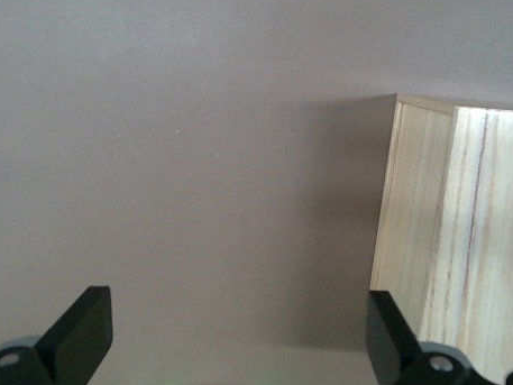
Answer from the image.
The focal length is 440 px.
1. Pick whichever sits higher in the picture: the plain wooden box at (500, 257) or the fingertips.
The plain wooden box at (500, 257) is higher in the picture.
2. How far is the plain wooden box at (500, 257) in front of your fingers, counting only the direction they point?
Still 26.8 cm.
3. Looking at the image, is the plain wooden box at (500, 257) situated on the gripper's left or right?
Should be right.
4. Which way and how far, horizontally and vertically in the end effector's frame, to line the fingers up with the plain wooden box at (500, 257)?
It's 24.5 cm right and 7.0 cm down.
